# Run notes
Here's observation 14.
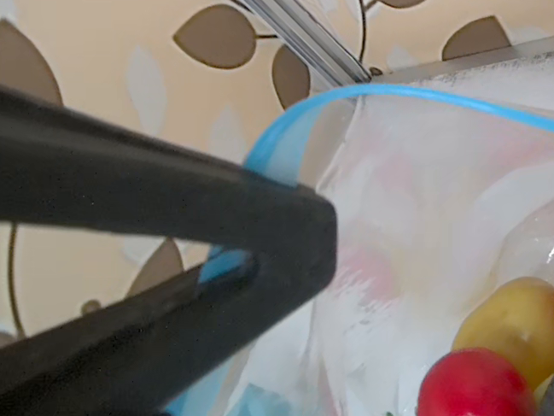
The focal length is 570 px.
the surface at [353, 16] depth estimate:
65 centimetres
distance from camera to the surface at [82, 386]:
10 centimetres
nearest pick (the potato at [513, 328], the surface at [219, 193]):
the surface at [219, 193]
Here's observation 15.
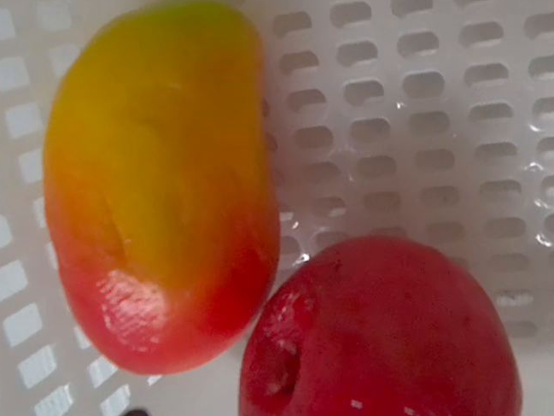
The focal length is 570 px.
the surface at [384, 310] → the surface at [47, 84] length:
10 centimetres
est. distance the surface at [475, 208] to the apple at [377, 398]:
6 centimetres
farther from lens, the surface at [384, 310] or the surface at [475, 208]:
the surface at [475, 208]
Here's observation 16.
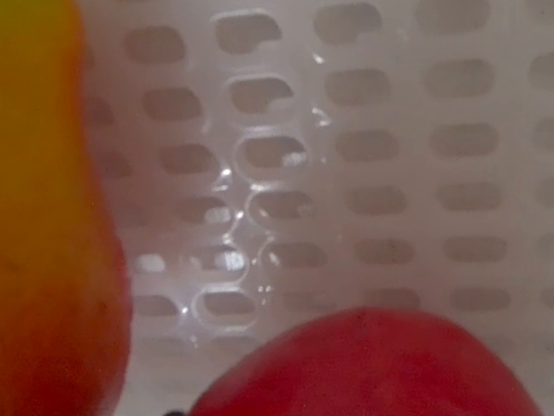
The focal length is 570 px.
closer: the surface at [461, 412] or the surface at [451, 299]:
the surface at [461, 412]
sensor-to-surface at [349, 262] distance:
11 centimetres
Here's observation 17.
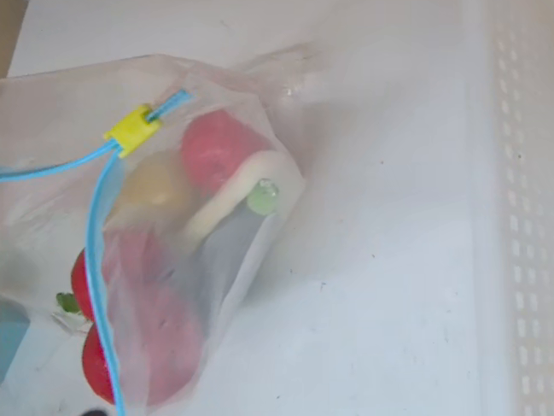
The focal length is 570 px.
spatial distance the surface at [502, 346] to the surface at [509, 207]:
6 centimetres
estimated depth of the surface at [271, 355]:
42 centimetres
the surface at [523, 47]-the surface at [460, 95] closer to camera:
the surface at [523, 47]
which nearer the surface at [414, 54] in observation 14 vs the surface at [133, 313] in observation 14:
the surface at [133, 313] in observation 14
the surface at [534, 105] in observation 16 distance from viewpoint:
8 centimetres
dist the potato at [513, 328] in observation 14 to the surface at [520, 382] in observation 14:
3 centimetres
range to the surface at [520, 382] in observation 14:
30 centimetres
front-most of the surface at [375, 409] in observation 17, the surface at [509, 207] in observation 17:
the surface at [509, 207] in observation 17
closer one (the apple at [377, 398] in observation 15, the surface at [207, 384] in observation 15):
the apple at [377, 398] in observation 15
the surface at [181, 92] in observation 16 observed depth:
10 centimetres
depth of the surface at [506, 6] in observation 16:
8 centimetres
